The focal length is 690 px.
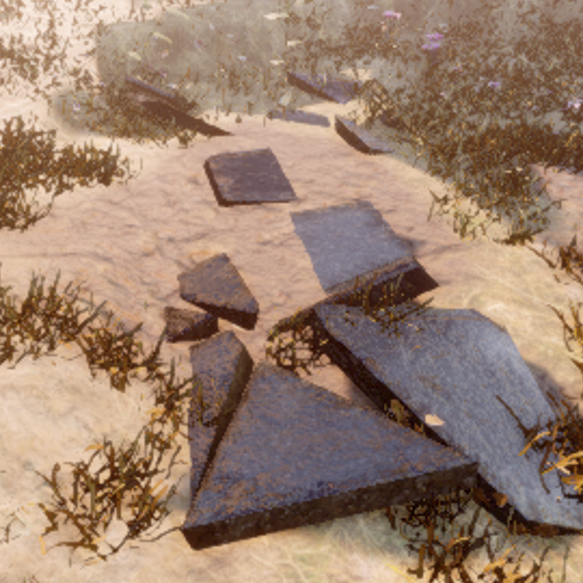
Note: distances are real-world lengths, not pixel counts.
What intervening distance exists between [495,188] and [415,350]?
4.06m

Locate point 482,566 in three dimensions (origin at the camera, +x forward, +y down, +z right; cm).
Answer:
(520, 170, 113)

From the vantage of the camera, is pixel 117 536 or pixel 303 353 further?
pixel 303 353

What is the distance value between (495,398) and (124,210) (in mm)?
4696

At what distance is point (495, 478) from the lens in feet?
18.3

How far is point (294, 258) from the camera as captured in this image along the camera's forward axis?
26.3 feet

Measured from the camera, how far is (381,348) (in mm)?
6411

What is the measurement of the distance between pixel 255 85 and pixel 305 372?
312 inches

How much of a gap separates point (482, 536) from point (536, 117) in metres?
8.68

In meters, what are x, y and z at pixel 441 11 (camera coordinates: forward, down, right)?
(16.34, -6.53, 3.41)

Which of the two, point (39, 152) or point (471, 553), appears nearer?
point (471, 553)

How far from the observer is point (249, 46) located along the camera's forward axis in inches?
534

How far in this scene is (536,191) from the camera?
30.6 ft

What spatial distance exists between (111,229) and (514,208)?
501 centimetres

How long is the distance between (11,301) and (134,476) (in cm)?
246

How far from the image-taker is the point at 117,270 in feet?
24.1

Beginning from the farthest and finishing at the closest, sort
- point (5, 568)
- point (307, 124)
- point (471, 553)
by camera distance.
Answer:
point (307, 124) > point (471, 553) > point (5, 568)

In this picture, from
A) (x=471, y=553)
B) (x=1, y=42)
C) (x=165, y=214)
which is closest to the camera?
(x=471, y=553)

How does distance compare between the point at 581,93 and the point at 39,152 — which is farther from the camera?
the point at 581,93

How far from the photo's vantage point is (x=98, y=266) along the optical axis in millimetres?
7254

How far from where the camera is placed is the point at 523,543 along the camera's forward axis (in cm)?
539

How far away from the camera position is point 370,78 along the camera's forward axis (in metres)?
13.4

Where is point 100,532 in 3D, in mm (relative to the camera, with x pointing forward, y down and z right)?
(4916, 1630, -1342)
